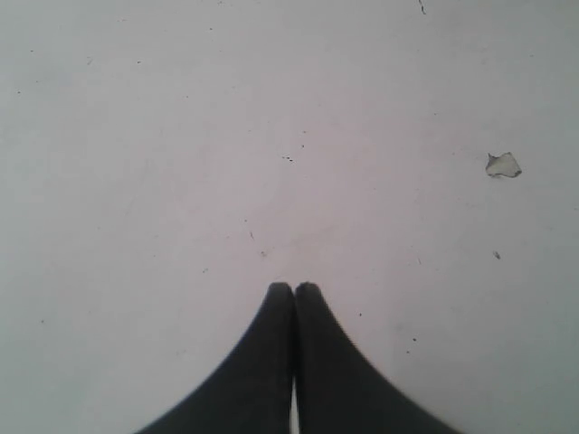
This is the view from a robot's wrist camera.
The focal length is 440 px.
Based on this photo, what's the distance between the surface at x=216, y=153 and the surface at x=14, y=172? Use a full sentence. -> The direct distance between the surface at x=216, y=153 and the surface at x=14, y=172 works out to 16.3 cm.
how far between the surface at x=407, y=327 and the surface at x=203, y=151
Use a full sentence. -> The surface at x=203, y=151 lies at a distance from the surface at x=407, y=327 of about 19.6 cm.
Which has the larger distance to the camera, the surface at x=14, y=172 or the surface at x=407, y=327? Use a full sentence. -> Between the surface at x=14, y=172 and the surface at x=407, y=327, the object deeper in the scene is the surface at x=14, y=172.
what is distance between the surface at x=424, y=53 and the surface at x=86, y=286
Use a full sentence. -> The surface at x=424, y=53 and the surface at x=86, y=286 are 31.6 cm apart.
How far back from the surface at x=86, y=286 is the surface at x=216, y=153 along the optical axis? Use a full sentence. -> The additional distance from the camera to the surface at x=216, y=153, beyond the surface at x=86, y=286, is 6.2 cm.
